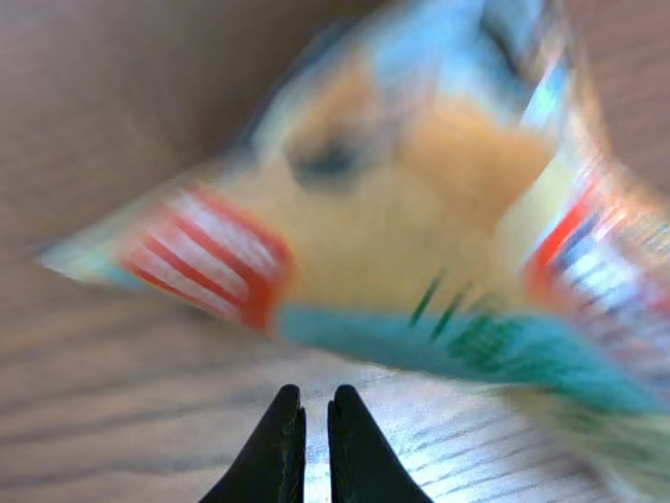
**Question:** How much is the distance from the snack bag @ (423, 239) to the spot at pixel (270, 176)?
a) 34 millimeters
b) 48 millimeters
**Answer:** b

**Question:** Where along the depth axis is the spot at pixel (524, 309), counting from the camera?
a) 266 millimeters
b) 134 millimeters
**Answer:** b

**Question:** Measure the straight-line distance from the spot at pixel (524, 309) to the spot at pixel (397, 362).
a) 78 millimeters
b) 151 millimeters
c) 40 millimeters
**Answer:** c

